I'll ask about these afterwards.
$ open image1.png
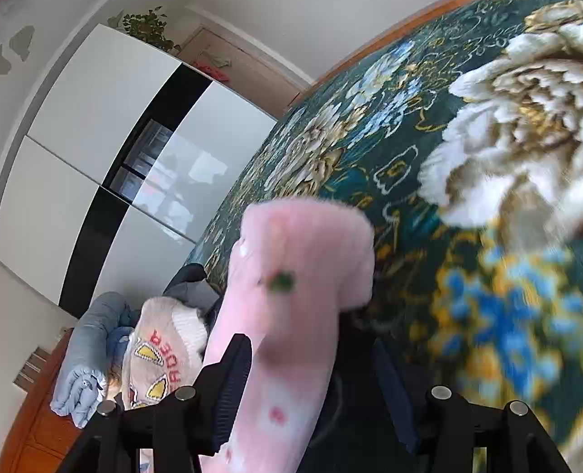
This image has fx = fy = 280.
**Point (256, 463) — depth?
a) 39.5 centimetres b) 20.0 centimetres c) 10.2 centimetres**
c

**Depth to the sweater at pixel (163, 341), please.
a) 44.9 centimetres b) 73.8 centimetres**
a

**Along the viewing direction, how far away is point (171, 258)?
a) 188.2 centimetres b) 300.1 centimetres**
a

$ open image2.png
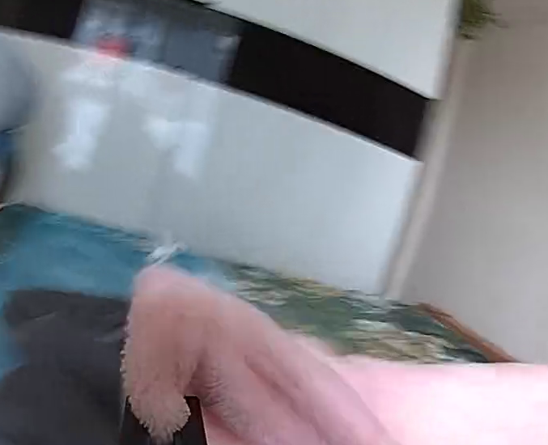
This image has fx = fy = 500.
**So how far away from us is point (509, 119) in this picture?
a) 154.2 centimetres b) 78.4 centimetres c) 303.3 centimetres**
c

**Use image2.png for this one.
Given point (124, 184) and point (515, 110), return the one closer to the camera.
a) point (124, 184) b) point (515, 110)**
a

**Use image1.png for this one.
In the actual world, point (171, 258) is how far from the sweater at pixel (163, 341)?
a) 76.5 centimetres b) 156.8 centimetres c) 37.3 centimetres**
b

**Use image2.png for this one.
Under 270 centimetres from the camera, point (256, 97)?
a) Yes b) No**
a

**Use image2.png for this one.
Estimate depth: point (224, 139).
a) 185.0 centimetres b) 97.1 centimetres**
a

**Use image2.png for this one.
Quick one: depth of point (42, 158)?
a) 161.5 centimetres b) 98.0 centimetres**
a

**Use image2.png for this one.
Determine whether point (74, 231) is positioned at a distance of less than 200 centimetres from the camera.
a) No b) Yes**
b

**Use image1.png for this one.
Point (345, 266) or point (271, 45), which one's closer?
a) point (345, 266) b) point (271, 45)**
a

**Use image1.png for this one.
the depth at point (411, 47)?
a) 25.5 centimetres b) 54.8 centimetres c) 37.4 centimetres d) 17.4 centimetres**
c

